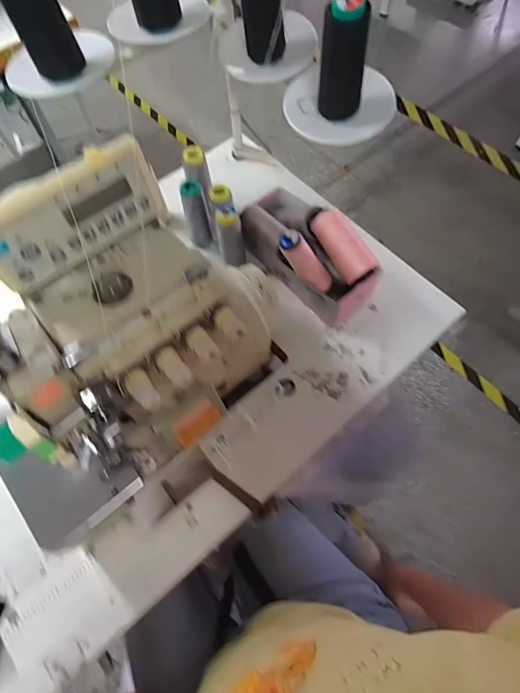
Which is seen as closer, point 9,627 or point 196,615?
point 9,627

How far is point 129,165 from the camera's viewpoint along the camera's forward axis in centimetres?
31.2

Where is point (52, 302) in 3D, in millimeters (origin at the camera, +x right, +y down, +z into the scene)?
(-189, -40, 345)

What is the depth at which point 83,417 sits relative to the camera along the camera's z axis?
0.333 m

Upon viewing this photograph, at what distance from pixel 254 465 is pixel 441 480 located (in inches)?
41.19

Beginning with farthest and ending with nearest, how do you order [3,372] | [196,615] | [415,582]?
[196,615] > [415,582] > [3,372]

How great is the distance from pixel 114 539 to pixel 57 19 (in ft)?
1.921

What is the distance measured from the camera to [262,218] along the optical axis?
532mm

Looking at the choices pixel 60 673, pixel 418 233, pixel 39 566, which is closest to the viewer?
pixel 60 673

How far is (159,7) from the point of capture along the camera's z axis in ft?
1.473

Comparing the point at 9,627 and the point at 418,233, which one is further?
the point at 418,233

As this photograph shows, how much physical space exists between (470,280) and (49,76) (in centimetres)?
162.7

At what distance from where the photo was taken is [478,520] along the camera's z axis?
124.1 centimetres

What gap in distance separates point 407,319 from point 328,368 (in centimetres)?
15.4

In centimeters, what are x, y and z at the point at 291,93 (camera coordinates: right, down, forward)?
(3.7, -29.7, 44.4)

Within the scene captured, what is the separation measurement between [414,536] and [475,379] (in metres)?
0.573

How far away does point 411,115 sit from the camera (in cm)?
189.0

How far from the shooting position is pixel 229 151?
73.4cm

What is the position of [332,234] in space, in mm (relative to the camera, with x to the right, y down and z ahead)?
(99, -152, 513)

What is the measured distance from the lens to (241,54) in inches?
19.05

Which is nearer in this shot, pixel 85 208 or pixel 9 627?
pixel 85 208

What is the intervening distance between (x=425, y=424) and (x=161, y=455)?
1.088 m

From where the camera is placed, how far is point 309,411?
51.4 cm
